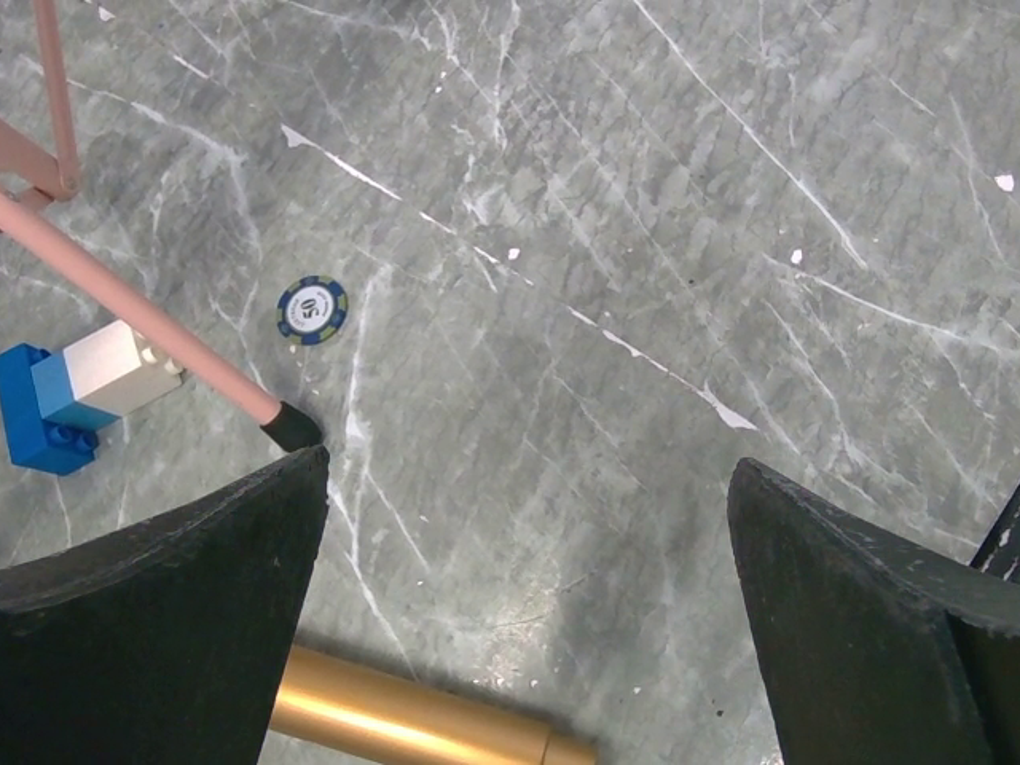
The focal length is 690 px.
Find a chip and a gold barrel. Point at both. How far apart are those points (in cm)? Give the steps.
Chip: pixel (314, 303), depth ≈ 37.1 cm
Gold barrel: pixel (356, 710), depth ≈ 27.9 cm
Offset in the image plane ≈ 18.3 cm
Depth offset = 37.1 - 27.9 = 9.2 cm
Distance = sqrt(offset in the image plane^2 + depth offset^2) = sqrt(18.3^2 + 9.2^2) = 20.5 cm
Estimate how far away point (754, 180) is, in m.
0.353
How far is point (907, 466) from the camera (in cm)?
30.1
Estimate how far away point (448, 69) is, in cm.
40.6
